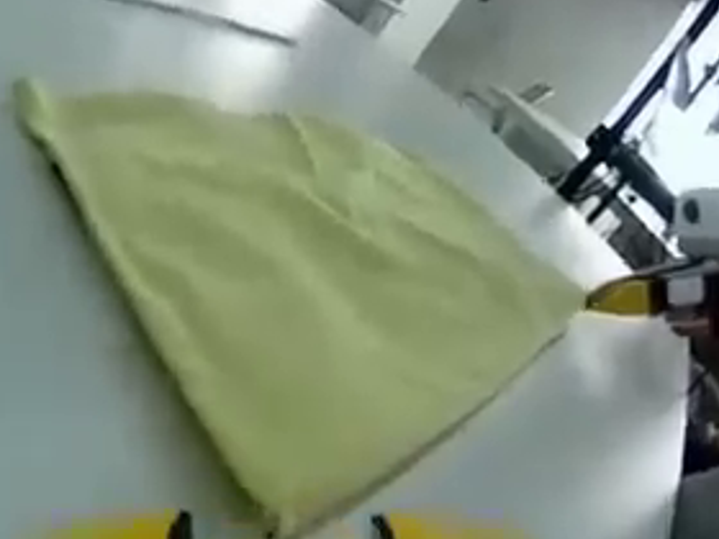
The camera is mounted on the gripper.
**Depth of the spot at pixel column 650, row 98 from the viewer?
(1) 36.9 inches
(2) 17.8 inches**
1

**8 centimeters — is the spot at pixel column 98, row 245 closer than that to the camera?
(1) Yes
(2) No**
2

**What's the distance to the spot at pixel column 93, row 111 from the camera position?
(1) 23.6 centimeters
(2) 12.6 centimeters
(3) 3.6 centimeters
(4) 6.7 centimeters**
1

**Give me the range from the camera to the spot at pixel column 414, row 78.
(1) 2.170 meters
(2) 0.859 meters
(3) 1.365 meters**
2

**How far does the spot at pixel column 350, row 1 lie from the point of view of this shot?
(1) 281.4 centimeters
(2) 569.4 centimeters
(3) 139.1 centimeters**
1

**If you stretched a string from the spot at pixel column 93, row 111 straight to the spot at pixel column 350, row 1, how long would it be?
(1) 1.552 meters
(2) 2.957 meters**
2

